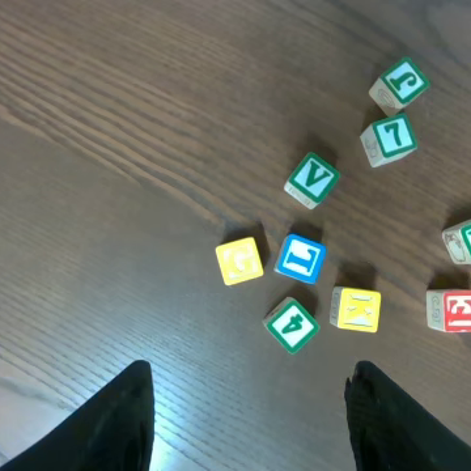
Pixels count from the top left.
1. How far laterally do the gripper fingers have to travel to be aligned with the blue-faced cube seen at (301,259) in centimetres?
4.1 centimetres to the right
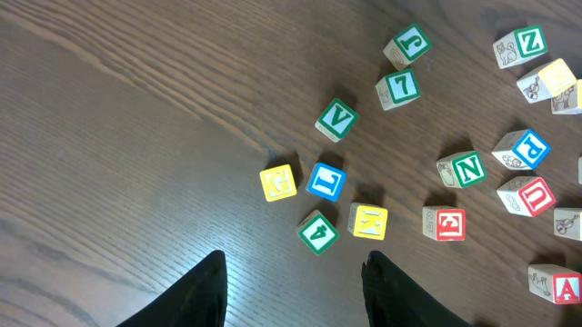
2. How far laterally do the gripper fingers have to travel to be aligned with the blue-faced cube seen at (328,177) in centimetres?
3.4 centimetres to the right
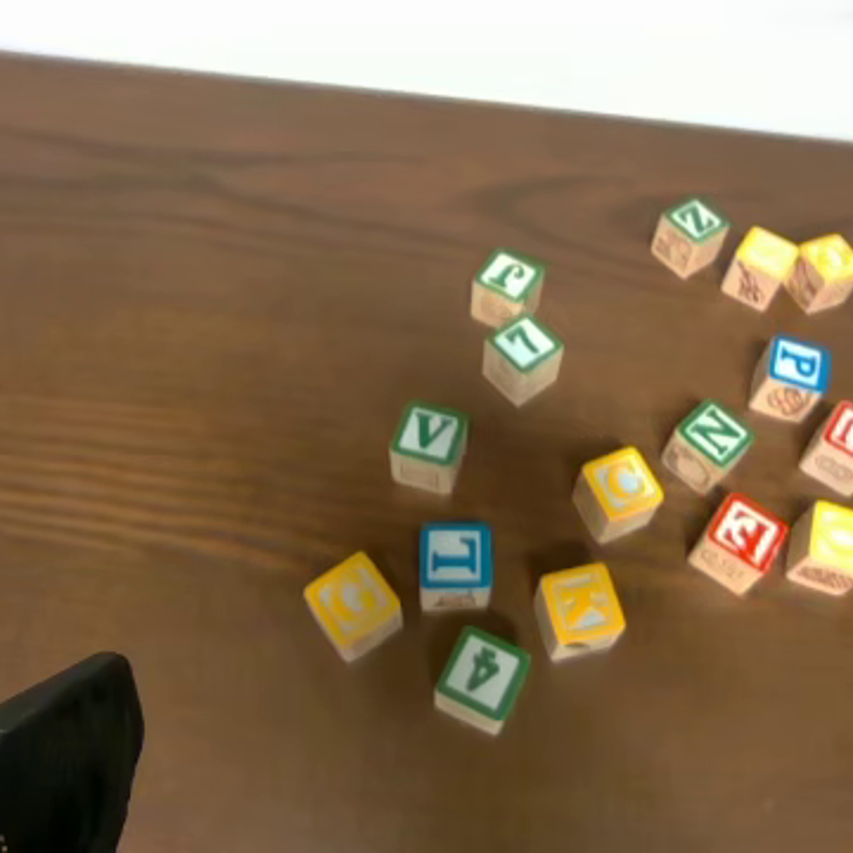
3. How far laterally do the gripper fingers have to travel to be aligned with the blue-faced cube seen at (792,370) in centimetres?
15.1 centimetres to the right
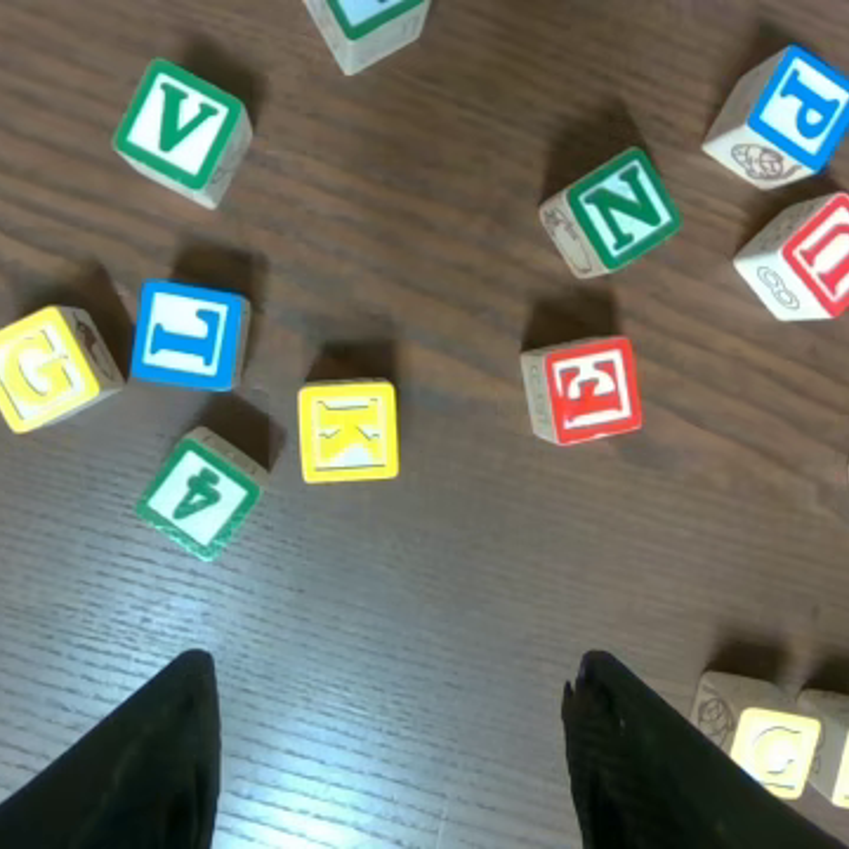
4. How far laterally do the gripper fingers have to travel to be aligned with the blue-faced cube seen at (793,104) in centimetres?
12.9 centimetres to the right
